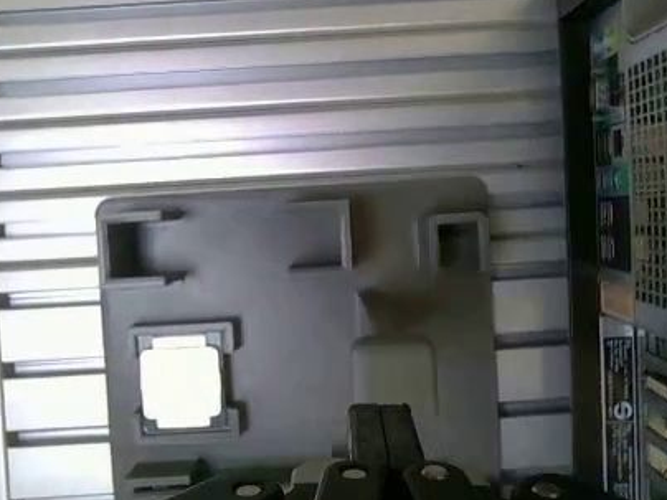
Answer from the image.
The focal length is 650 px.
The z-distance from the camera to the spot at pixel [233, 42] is 35.4 centimetres.
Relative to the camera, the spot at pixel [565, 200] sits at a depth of 35.9 centimetres.
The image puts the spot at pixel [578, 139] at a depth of 34.2 centimetres.
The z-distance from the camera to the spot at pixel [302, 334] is 35.7 centimetres.
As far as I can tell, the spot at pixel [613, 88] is 31.4 centimetres from the camera.
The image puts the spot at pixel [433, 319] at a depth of 35.9 centimetres.
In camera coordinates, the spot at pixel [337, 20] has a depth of 35.3 centimetres.
